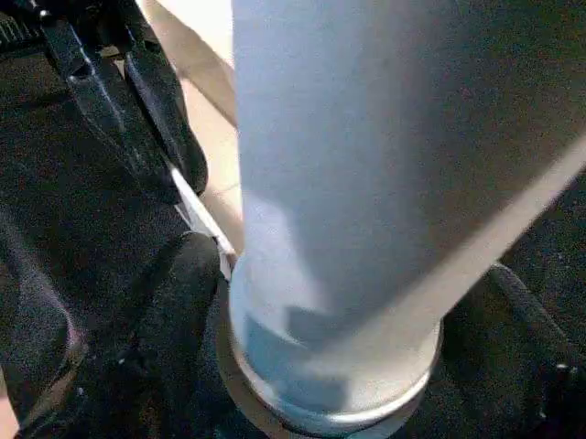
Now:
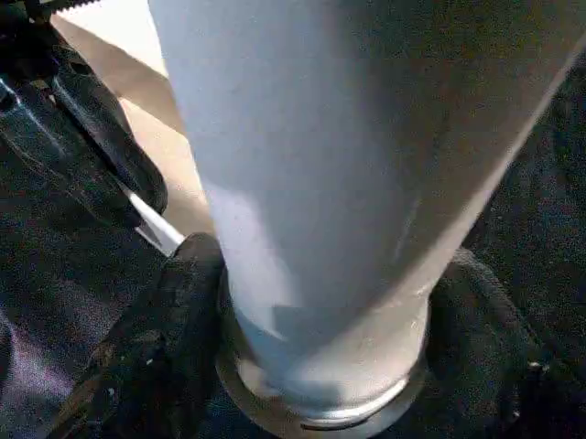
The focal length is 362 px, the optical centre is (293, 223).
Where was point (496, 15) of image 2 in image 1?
on the gripper
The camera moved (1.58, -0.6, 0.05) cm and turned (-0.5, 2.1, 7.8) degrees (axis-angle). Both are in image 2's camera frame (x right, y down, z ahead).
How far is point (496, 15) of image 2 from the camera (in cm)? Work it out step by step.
Match in image 1: it moves with the camera, so can't triangulate
Estimated depth ≈ 3.6 cm
